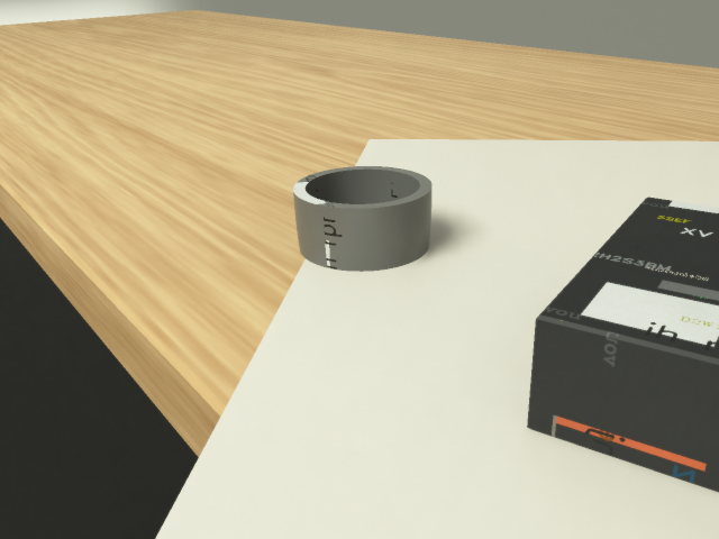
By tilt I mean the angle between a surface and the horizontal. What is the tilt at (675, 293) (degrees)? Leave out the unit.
0
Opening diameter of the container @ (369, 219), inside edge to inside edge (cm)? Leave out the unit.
4
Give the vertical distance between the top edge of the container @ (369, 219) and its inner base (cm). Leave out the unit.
2
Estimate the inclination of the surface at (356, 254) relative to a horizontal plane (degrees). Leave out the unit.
87
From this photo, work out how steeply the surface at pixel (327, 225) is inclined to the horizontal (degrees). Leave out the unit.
89
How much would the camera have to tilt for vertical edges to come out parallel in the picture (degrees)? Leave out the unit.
24
